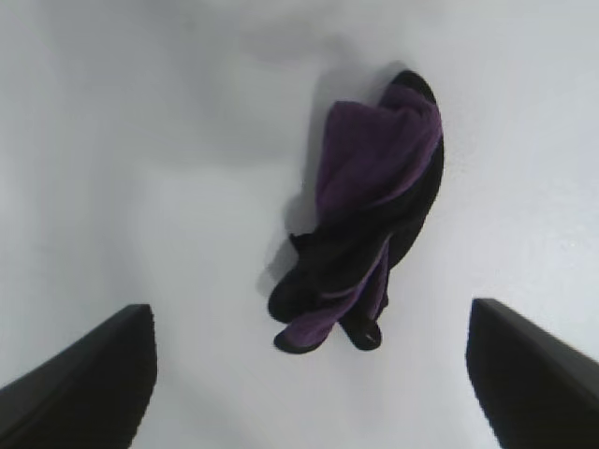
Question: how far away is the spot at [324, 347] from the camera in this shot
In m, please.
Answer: 0.250 metres.

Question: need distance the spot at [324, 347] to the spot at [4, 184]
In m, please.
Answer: 0.185 metres.

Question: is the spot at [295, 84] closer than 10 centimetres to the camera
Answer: No.

